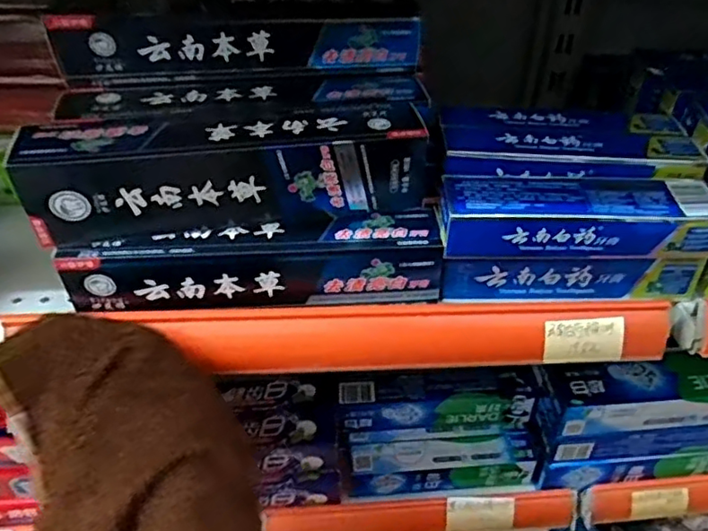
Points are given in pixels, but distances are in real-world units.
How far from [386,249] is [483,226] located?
0.063 metres

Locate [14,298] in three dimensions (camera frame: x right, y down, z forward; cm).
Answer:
(-22.0, 2.2, 42.2)

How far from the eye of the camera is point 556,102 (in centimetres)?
64.9

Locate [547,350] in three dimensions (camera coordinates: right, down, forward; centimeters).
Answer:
(13.3, 5.8, 38.9)

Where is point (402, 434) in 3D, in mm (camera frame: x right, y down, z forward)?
(52, 173, 600)

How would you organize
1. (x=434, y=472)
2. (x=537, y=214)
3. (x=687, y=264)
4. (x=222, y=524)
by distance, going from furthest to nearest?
1. (x=434, y=472)
2. (x=687, y=264)
3. (x=537, y=214)
4. (x=222, y=524)

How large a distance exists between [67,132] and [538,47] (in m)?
0.477

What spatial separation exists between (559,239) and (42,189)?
0.299 metres

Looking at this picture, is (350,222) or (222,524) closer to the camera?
(222,524)

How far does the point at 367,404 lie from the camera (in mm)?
581

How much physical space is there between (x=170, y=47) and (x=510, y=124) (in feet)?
0.764

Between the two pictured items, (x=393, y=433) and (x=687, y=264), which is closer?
(x=687, y=264)

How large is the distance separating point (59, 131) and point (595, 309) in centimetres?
34.6

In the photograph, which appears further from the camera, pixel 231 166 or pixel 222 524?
pixel 231 166

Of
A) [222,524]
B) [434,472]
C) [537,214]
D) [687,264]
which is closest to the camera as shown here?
[222,524]

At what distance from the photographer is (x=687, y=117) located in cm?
41.8

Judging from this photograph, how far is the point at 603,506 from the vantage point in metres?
0.582

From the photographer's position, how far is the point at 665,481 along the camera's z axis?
58.3 centimetres

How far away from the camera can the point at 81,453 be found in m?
0.339

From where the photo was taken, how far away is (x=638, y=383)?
52.4 centimetres

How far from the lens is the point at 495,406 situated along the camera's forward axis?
0.591 m

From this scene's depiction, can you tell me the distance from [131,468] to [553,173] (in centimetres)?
31.2

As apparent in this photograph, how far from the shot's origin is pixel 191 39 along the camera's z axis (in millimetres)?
397
